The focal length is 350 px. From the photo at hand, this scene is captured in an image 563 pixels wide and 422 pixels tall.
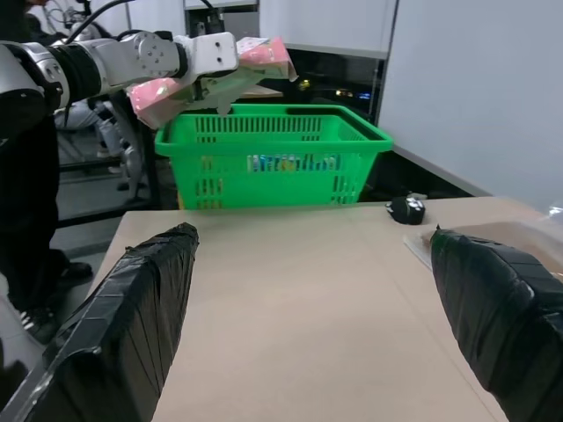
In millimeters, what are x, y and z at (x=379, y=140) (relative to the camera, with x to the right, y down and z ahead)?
(180, -129, 623)

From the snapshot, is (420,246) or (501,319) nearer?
(501,319)

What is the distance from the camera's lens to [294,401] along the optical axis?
301 mm

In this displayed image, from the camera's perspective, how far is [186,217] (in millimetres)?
588

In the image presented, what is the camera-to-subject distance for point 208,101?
0.511 metres

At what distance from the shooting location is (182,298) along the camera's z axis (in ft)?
0.297

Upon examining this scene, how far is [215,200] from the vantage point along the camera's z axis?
61.6cm

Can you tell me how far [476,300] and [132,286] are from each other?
2.86 inches

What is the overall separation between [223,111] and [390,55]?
0.887m

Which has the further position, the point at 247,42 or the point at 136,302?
the point at 247,42

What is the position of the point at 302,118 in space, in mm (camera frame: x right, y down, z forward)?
(54, -220, 814)

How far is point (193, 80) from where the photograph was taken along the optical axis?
0.447m

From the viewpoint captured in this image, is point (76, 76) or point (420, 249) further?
point (420, 249)

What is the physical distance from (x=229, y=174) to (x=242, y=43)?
20.6cm

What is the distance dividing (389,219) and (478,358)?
1.783 ft

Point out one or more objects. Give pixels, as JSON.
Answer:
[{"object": "green basket", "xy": [272, 155]}]

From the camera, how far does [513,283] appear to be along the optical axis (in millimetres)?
67

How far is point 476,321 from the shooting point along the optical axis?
0.076 m
